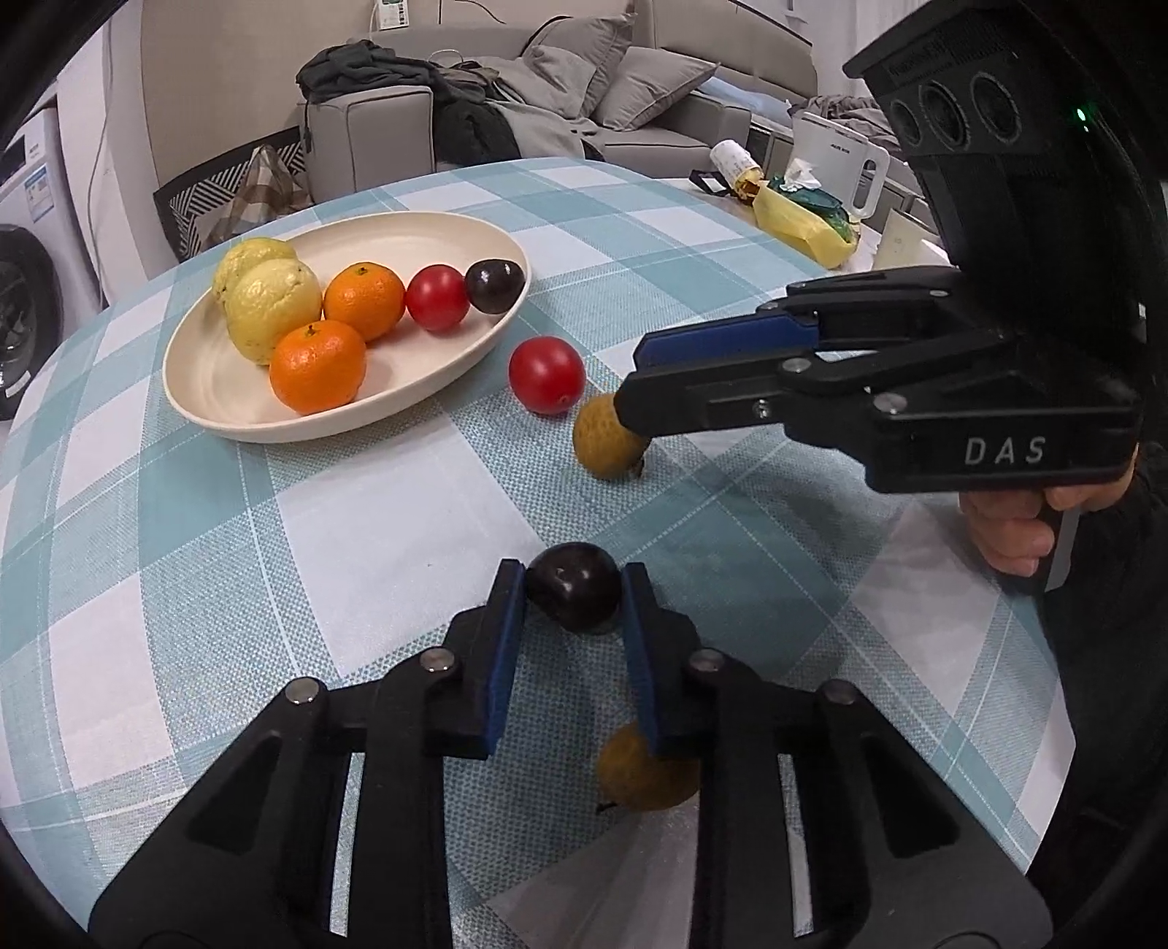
<question>Is the right half of the image free of the white kettle?</question>
<answer>No</answer>
<question>Rebuilding this photo as paper cutout layers, should the small brown fruit @ x=606, y=446 be placed in front of the white kettle?</question>
<answer>Yes</answer>
<question>Using a heat-style depth colormap where near is light and far is dark, would the white kettle or the red tomato @ x=545, y=370 be the darker patch? Answer the white kettle or the red tomato @ x=545, y=370.</question>
<answer>The white kettle</answer>
<question>If you spun the picture half a turn, which of the red tomato @ x=545, y=370 or the white kettle would sit lower in the frame?</question>
<answer>The white kettle</answer>
<question>Would lifting the white kettle straight up in the picture leave it on the left side of the image?</question>
<answer>No</answer>
